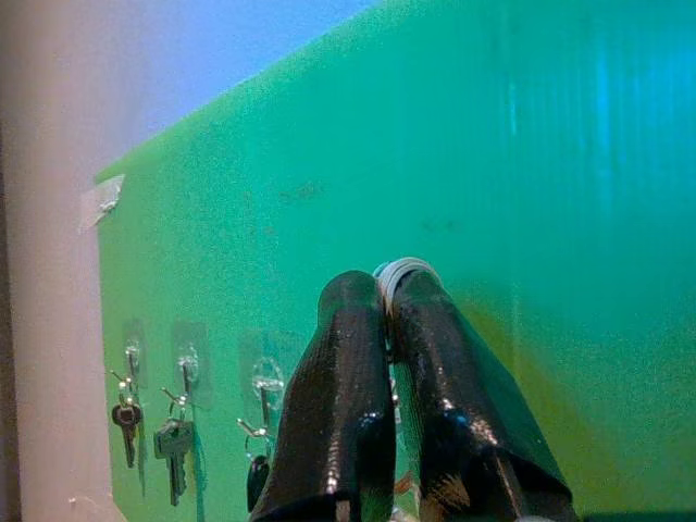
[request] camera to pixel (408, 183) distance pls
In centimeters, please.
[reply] Roughly 14.8 centimeters from the viewpoint.
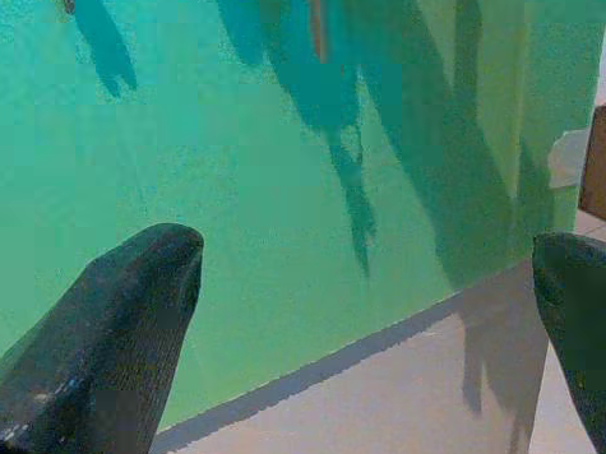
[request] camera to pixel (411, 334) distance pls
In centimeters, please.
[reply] Roughly 40.0 centimeters from the viewpoint.
